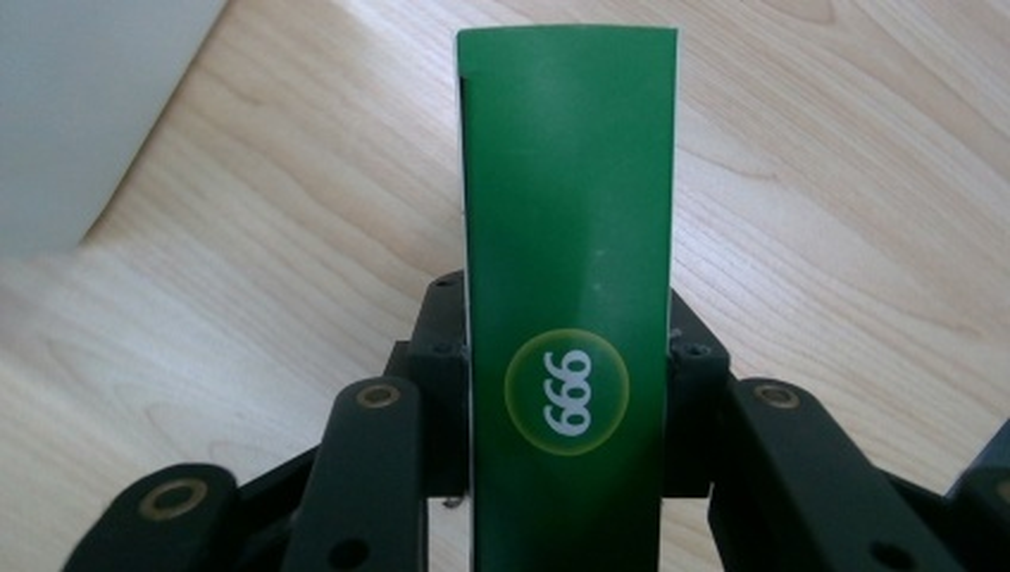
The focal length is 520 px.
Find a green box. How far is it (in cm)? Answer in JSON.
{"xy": [565, 86], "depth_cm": 6.7}
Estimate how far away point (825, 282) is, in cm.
21.6
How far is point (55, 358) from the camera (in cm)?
20.9
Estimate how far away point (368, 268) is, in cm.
20.9
